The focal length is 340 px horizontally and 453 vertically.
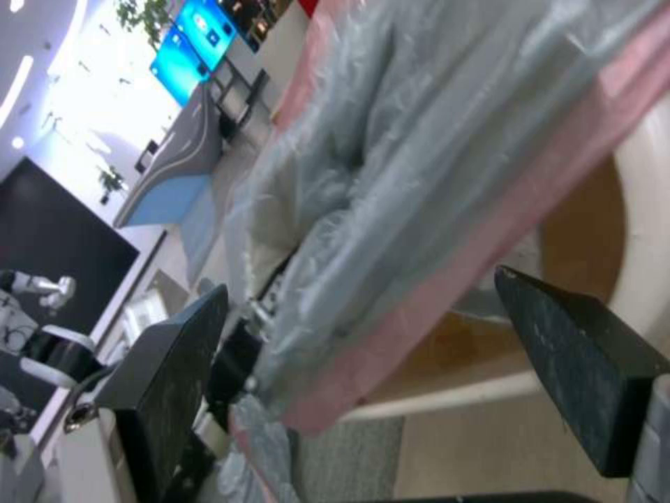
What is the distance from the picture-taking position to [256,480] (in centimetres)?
73.1

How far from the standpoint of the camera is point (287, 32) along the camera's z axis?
1.071 m

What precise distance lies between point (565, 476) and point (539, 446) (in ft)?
0.135

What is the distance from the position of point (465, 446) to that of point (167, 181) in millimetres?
6245

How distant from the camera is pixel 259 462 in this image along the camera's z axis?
2.378ft

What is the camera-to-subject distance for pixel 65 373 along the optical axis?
2162mm

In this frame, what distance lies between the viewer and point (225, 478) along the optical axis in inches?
30.54

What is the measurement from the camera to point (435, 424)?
59.4 centimetres

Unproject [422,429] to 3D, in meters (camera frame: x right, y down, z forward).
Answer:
(0.155, 0.236, 0.609)

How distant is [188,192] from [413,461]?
6.166 m

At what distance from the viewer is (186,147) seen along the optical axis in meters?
5.738

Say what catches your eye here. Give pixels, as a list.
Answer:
- pink band (447, 279)

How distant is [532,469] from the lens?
0.461 metres

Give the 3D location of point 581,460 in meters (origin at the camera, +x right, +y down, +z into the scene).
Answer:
(0.311, 0.196, 0.428)

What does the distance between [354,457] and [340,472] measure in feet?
0.128
